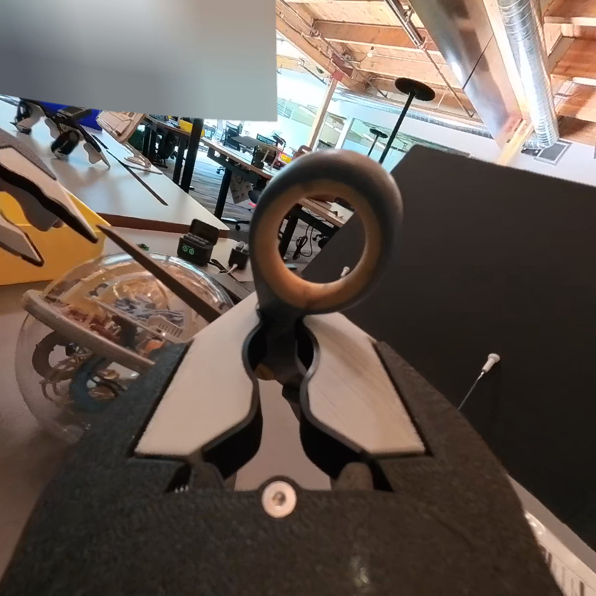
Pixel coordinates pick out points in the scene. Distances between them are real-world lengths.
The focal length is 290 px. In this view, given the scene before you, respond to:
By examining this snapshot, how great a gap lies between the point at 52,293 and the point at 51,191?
12.0 centimetres

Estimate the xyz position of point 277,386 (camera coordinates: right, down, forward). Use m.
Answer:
(-0.033, 0.145, 0.464)

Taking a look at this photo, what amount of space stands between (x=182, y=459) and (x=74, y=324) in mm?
182

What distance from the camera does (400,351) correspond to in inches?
15.16

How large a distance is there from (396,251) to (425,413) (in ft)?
1.310

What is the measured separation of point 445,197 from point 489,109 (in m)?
5.455

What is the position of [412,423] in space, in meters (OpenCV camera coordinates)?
(0.028, 0.030, 0.069)

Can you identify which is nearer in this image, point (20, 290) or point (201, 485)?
point (201, 485)

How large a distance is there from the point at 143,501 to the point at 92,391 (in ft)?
0.628

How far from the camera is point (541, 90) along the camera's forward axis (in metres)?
3.815

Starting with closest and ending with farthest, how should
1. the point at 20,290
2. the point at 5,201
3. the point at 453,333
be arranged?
the point at 453,333 → the point at 20,290 → the point at 5,201

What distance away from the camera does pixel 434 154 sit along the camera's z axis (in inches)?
18.76

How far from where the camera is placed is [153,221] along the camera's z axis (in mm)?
806

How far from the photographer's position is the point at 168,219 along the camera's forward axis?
86.2 cm

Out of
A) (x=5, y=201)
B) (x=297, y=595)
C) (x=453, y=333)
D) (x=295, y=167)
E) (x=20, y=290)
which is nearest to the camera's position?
(x=297, y=595)

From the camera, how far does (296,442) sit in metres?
0.386

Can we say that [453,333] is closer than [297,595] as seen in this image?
No

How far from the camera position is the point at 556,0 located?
10.684 feet

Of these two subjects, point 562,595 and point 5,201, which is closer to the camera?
point 562,595

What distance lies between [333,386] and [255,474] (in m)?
0.310

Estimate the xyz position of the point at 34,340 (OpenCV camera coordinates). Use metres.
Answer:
(-0.198, 0.033, 0.210)

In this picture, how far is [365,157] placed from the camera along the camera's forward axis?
71mm

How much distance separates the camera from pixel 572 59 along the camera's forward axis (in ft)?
13.333
